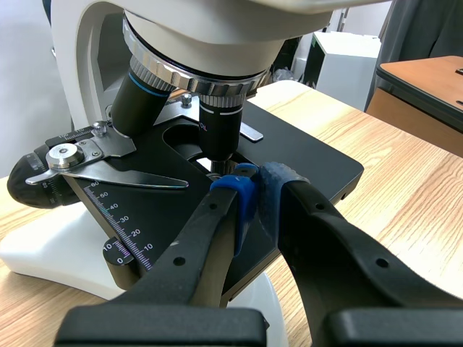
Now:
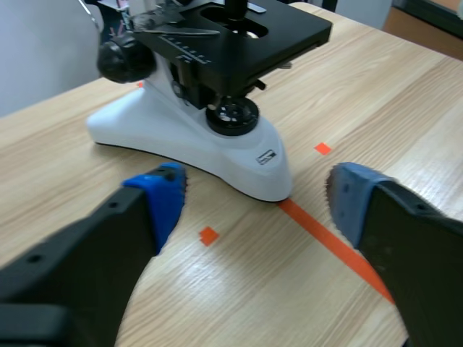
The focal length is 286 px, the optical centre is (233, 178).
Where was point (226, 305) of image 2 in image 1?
out of view
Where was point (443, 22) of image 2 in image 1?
[431, 108]
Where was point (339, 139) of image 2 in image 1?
hidden
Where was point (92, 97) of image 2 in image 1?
hidden
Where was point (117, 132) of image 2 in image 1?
[42, 265]
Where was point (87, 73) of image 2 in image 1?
[59, 129]
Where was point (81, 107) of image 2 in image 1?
[11, 206]
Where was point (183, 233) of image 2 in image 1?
out of view
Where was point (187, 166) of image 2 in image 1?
hidden
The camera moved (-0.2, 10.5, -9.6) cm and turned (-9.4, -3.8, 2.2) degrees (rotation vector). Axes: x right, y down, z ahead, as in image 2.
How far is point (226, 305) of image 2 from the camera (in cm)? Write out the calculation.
Match in image 1: out of view, so can't triangulate
Depth ≈ 27.9 cm
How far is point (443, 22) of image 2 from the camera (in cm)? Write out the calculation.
Match in image 1: (431, 108)
Lens distortion: small
Without the rotation = (431, 108) rotated by (9.4, 3.8, -2.2) degrees = (470, 41)
Parallax in x = 470 - 443 = 27 px
Pixels from centre = 470 - 233 = 237 px
Depth = (focal length * move right - pixels from centre * move ahead) / parallax = (286 * (-0.2) - 237 * (-9.6)) / 27 = (-57.2 - (-2275.2)) / 27 = 2218 / 27 = 82.1 cm
